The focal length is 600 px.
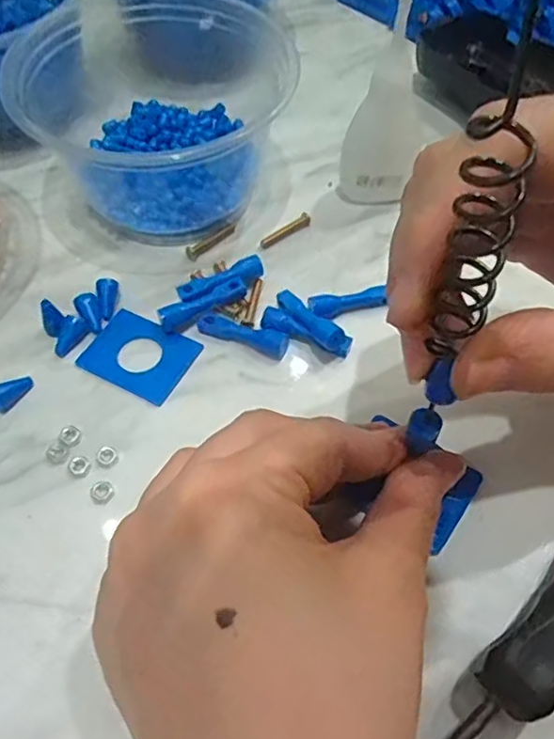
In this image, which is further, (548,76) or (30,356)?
(548,76)

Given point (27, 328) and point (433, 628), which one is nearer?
point (433, 628)

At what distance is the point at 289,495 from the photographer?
137 mm

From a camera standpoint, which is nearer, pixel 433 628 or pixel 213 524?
pixel 213 524

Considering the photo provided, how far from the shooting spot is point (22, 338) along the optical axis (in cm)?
24.8

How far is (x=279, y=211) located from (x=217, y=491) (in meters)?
0.189

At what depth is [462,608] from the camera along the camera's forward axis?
18.7 cm

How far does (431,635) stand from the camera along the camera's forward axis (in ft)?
0.600

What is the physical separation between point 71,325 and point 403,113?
16.3cm

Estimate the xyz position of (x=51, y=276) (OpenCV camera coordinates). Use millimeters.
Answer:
(-98, -40, 268)

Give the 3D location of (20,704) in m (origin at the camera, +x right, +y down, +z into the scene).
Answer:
(-0.075, 0.098, 0.173)

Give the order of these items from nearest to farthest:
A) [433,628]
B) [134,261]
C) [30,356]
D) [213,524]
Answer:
[213,524] < [433,628] < [30,356] < [134,261]

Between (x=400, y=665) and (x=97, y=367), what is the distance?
16.3 cm

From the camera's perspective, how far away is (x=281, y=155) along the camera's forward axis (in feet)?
1.019

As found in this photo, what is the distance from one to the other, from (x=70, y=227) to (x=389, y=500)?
0.660ft

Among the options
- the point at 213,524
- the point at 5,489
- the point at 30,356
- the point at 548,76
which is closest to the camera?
the point at 213,524

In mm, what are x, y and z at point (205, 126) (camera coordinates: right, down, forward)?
(-34, -117, 298)

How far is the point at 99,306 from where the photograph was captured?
0.251 m

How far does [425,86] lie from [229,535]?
29.3cm

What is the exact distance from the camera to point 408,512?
0.537ft

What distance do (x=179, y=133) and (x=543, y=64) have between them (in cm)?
18.9

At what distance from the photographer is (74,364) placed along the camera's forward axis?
9.50 inches

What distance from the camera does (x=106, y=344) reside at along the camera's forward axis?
247 millimetres
